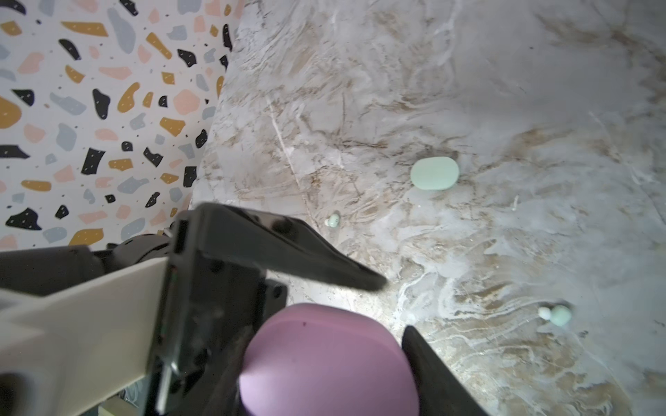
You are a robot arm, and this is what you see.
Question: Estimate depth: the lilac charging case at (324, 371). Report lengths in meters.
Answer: approx. 0.075 meters

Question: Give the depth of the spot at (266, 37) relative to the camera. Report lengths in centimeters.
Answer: approx. 50.2 centimeters

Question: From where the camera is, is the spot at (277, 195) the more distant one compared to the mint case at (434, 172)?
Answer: yes

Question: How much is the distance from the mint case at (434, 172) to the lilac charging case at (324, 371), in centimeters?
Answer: approx. 28.9 centimeters

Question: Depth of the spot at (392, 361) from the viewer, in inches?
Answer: approx. 2.9 inches

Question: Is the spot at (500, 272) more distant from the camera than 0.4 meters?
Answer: no

